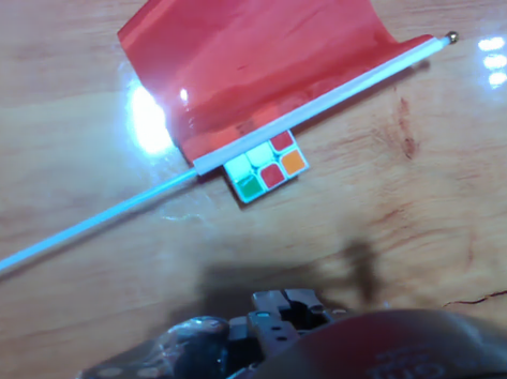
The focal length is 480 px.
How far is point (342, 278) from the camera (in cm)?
41.1
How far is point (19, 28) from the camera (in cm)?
40.1
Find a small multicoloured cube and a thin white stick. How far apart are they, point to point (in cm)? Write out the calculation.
Small multicoloured cube: at (272, 164), depth ≈ 35.2 cm
Thin white stick: at (48, 244), depth ≈ 40.4 cm
Difference in the image plane ≈ 18.9 cm
Depth difference = 40.4 - 35.2 = 5.2 cm
Straight-line distance = √(difference in the image plane² + depth difference²) = √(18.9² + 5.2²) = 19.6 cm
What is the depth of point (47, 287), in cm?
40.7
